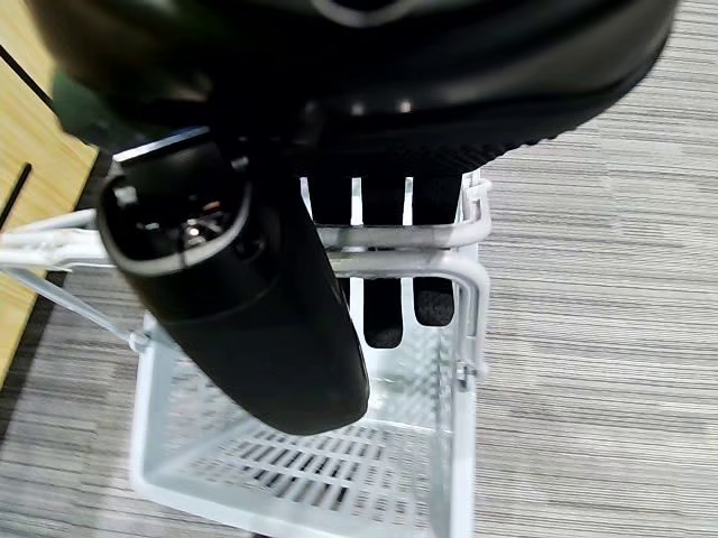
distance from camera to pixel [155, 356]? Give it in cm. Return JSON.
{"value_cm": 28.2}
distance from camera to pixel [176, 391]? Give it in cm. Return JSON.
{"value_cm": 29.6}
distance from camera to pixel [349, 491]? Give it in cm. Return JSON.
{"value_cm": 30.4}
